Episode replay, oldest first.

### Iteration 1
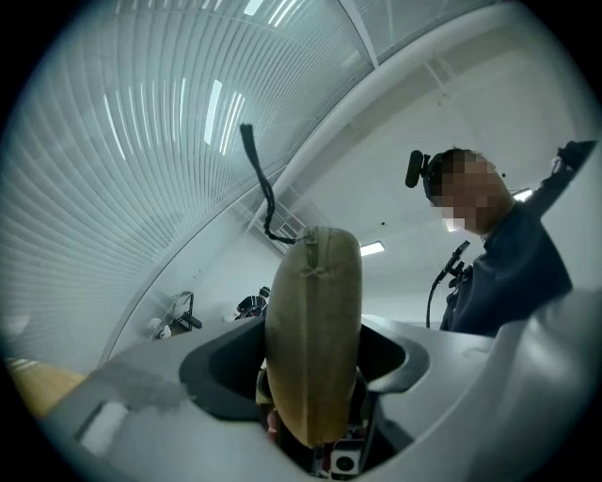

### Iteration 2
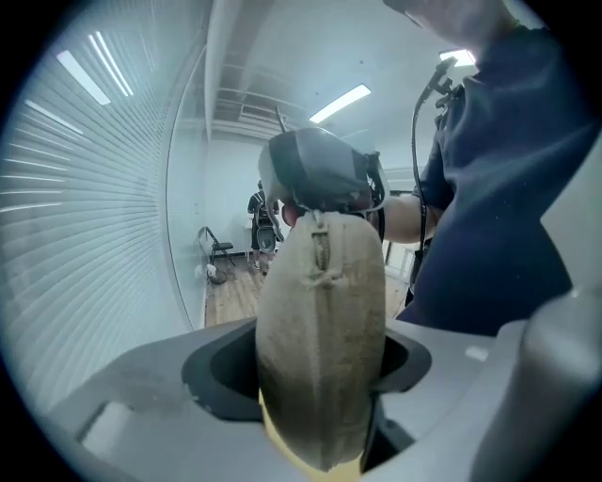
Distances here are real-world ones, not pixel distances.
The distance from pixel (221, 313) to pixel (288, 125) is 374cm.
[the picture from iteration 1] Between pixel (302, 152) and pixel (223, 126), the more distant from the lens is pixel (302, 152).
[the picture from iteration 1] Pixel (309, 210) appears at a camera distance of 325cm.
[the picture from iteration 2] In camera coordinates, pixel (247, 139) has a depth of 277cm.
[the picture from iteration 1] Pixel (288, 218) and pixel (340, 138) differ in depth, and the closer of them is pixel (340, 138).
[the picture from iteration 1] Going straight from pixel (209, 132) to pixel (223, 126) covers 6cm.
